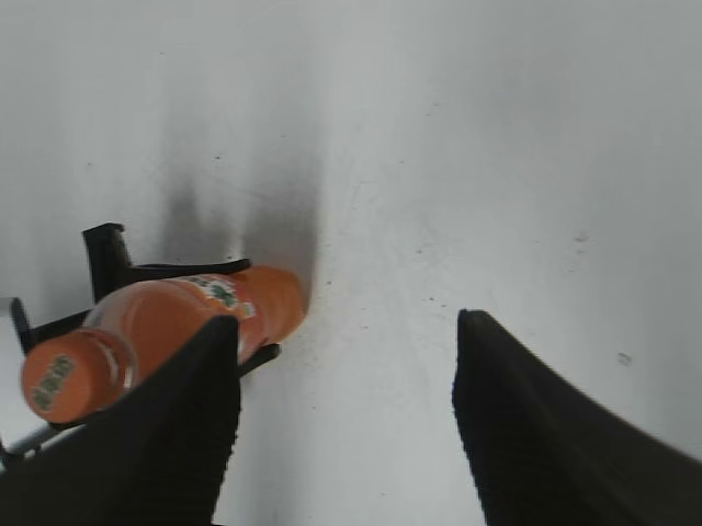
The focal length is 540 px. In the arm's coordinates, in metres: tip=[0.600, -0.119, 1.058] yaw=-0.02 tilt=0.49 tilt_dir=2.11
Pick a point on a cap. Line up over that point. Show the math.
Cap: at (61, 379)
Spot straight below the gripper: (444, 270)
Offset right in the image ≈ -0.114 m
Offset up in the image ≈ -0.023 m
Image right, in the arm's axes = (cos(yaw), sin(yaw)) = (cos(-0.02), sin(-0.02)) = (1.000, -0.020)
Image up, in the arm's axes = (-sin(yaw), cos(yaw)) = (0.020, 1.000)
Move = offset right × image right + offset up × image up = -0.114 × (1.000, -0.020) + (-0.023) × (0.020, 1.000) = (-0.114, -0.021) m
Target = tip + move = (0.600, -0.119) + (-0.114, -0.021) = (0.486, -0.140) m
Distance to move = √((-0.114)² + (-0.021)²) = 0.116 m
Lined up to begin with (within 0.02 m)? 0.116 ≥ 0.02, so no
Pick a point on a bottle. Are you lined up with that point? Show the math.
Bottle: at (165, 323)
Spot straight below the gripper: (444, 270)
Offset right in the image ≈ -0.105 m
Offset up in the image ≈ -0.011 m
Image right, in the arm's axes = (cos(yaw), sin(yaw)) = (cos(-0.02), sin(-0.02)) = (1.000, -0.020)
Image up, in the arm's axes = (-sin(yaw), cos(yaw)) = (0.020, 1.000)
Move = offset right × image right + offset up × image up = -0.105 × (1.000, -0.020) + (-0.011) × (0.020, 1.000) = (-0.105, -0.009) m
Target = tip + move = (0.600, -0.119) + (-0.105, -0.009) = (0.495, -0.128) m
Distance to move = √((-0.105)² + (-0.009)²) = 0.105 m
Lined up (within 0.02 m)? 0.105 ≥ 0.02, so no
